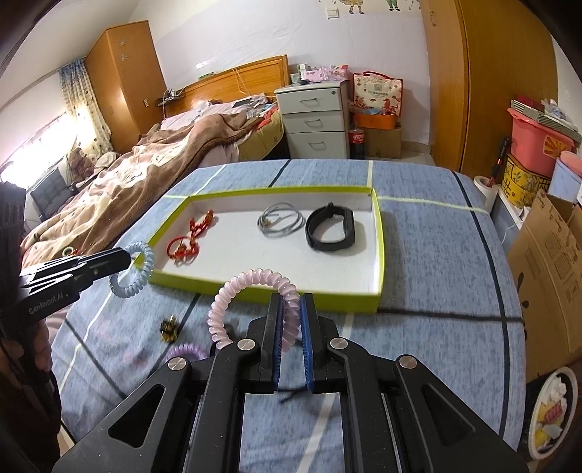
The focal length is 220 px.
**depth of the point at (458,188)
In inches, please. No need to be exact. Just the number.**
10

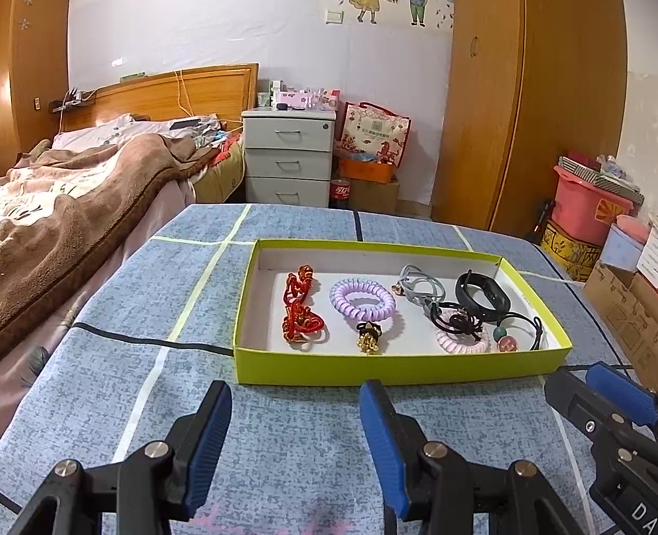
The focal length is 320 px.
**depth of the point at (444,428)
In inches, please. No need to be exact. Just the number.**
7

